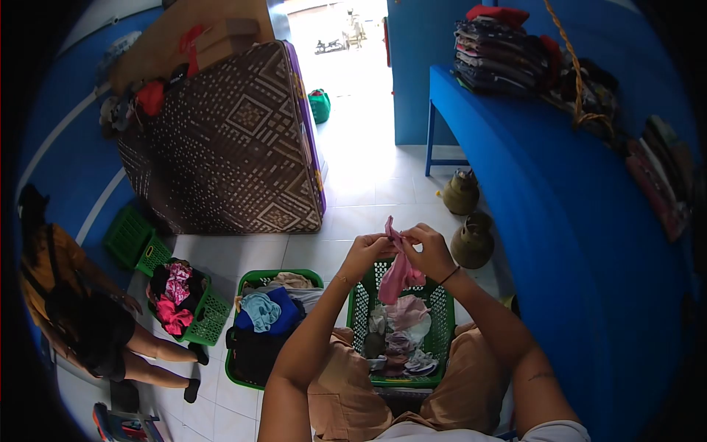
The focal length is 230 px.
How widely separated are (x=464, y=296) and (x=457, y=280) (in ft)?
0.101

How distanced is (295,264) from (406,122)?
136.2 cm

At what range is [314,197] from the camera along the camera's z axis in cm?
130.1

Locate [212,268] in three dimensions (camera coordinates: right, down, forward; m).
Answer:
(-1.129, 0.343, 1.401)

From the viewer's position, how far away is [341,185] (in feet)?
5.837

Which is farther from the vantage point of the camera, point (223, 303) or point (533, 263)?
point (223, 303)

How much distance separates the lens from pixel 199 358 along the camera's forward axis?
945 mm

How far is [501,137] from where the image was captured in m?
0.515

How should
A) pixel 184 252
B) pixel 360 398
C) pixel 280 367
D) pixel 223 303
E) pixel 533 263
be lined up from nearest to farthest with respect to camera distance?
pixel 280 367
pixel 360 398
pixel 533 263
pixel 223 303
pixel 184 252

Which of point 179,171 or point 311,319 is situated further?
point 179,171

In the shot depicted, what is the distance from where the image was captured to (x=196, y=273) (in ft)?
3.267

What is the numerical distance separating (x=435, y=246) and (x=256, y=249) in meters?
1.409

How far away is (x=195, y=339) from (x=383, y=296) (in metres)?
1.078

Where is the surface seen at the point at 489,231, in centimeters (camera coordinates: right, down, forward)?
(66.8, 5.1, 107.4)

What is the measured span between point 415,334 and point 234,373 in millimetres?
845

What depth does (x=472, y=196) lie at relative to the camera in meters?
1.332

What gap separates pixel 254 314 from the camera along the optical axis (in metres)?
0.785

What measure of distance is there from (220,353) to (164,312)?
1.412 feet

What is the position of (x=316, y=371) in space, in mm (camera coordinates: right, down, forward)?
(-78, 251, 317)

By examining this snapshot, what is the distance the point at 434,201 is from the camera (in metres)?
1.545

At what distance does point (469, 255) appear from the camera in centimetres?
107.0

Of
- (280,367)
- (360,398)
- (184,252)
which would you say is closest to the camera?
(280,367)
